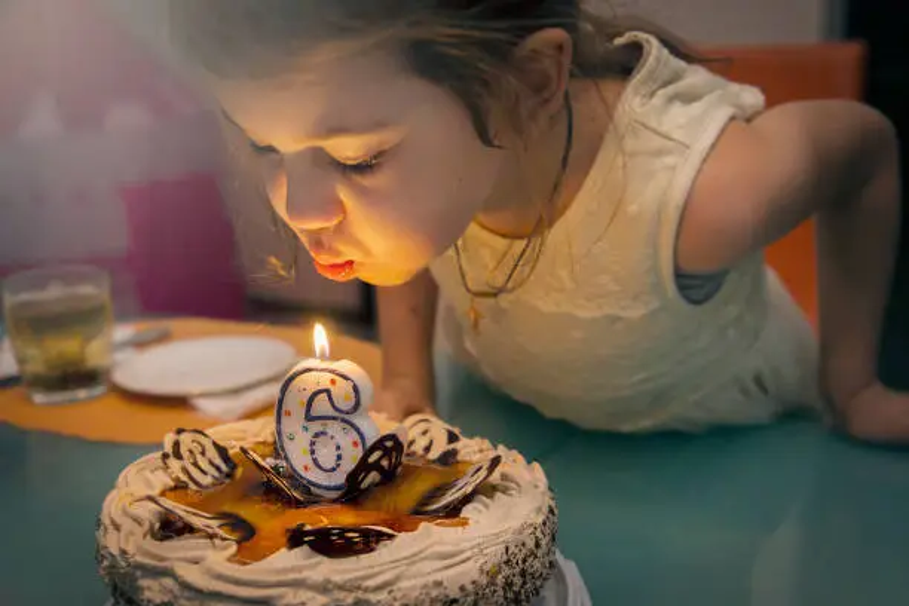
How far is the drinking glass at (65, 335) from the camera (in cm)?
95.7
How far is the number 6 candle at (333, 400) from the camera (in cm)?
60.0
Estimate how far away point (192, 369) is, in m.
0.982
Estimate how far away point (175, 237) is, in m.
0.839
